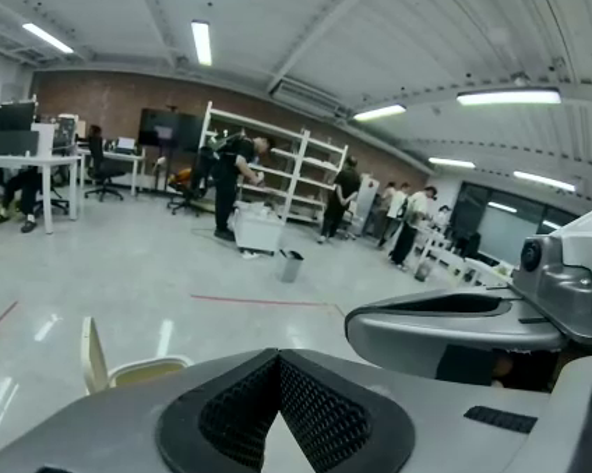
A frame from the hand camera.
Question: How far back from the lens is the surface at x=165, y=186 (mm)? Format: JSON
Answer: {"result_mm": 3880}

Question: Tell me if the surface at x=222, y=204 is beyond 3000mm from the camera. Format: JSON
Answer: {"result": false}

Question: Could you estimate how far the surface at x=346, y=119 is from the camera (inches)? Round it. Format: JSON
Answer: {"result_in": 175}

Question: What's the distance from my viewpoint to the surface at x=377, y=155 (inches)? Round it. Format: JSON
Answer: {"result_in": 218}

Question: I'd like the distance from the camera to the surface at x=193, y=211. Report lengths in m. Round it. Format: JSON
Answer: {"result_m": 3.38}

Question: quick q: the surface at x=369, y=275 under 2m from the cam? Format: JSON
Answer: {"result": false}

